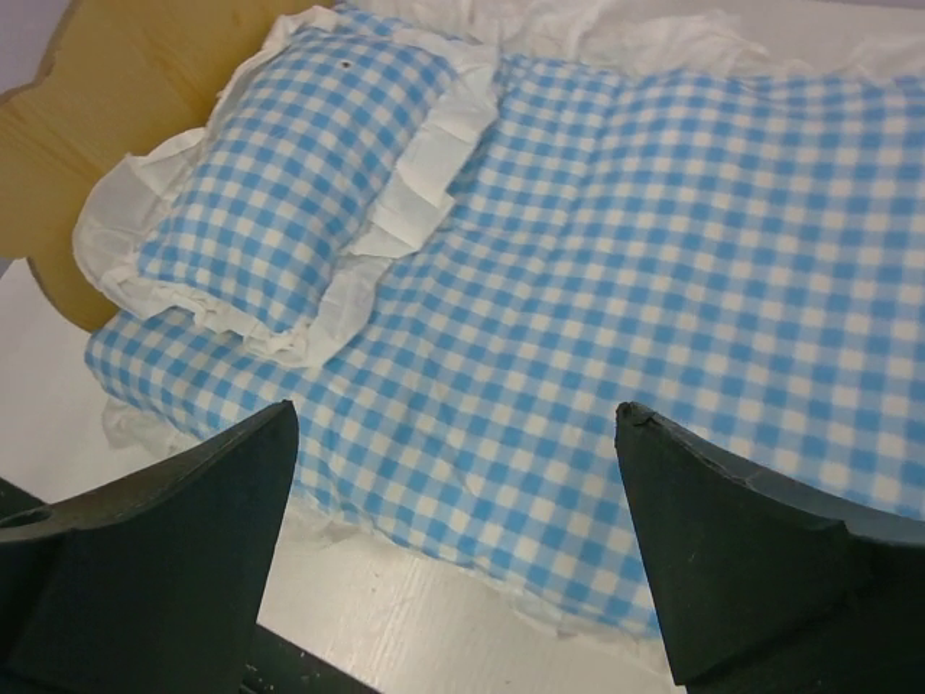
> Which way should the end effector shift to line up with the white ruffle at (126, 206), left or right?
left
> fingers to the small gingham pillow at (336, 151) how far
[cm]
26.5 cm
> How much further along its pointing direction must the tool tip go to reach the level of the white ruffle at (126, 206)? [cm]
22.0 cm
